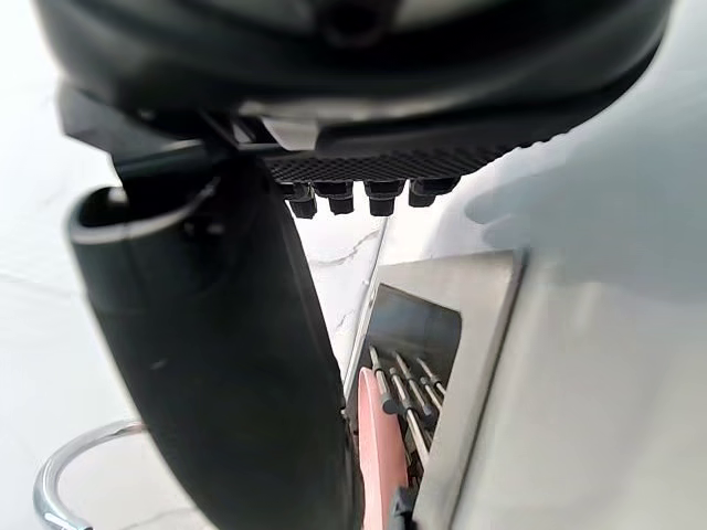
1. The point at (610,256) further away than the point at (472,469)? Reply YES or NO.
NO
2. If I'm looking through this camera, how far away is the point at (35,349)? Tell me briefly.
The z-distance from the camera to the point at (35,349) is 0.47 metres.
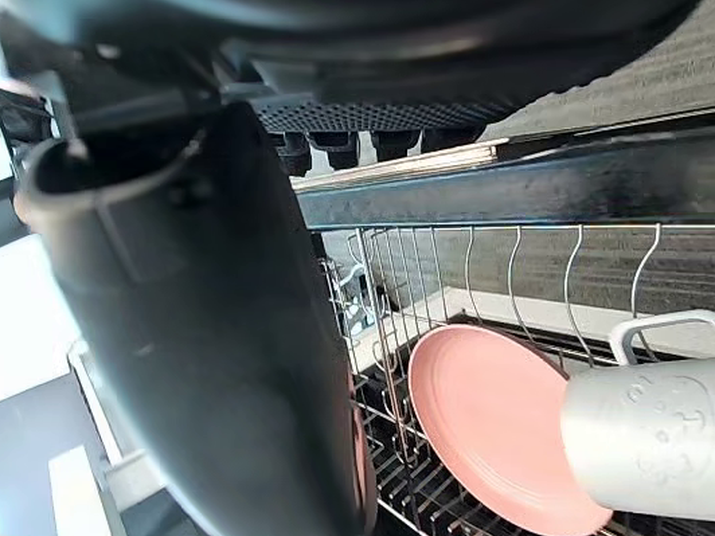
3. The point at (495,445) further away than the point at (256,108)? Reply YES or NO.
YES
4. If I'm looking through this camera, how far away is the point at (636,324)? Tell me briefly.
The z-distance from the camera to the point at (636,324) is 0.22 metres.
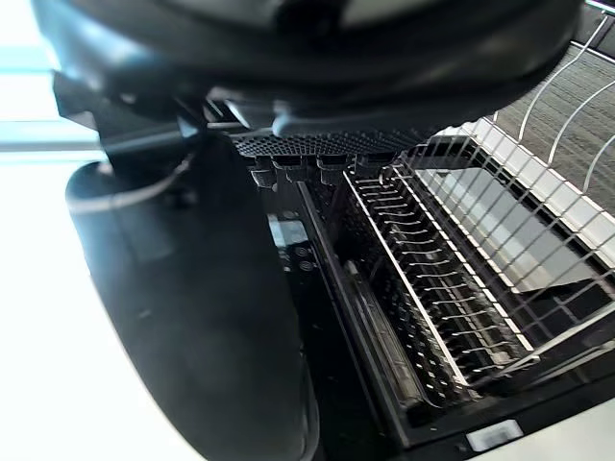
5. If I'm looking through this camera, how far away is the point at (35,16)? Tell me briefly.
The z-distance from the camera to the point at (35,16) is 0.04 metres.
